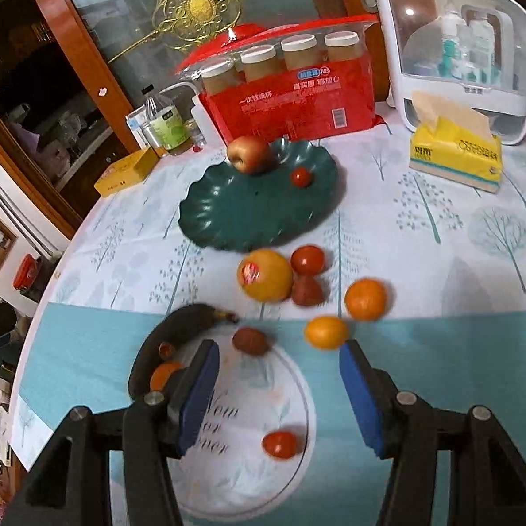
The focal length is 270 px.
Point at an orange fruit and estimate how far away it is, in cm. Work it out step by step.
Location: (365, 298)
Edges: (365, 278), (365, 320)
Size in pixels = 320 − 278 = 42 px
True size ≈ 3.7 cm
Depth = focal length × true size / size in pixels = 270 × 3.7 / 42 = 23.8 cm
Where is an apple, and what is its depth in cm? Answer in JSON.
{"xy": [249, 154], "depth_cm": 38.2}
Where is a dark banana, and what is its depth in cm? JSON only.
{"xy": [190, 320], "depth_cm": 27.6}
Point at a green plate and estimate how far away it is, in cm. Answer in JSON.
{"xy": [227, 210], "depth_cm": 38.9}
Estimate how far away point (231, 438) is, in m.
0.215
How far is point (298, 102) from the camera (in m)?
0.374
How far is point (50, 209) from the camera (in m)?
0.953
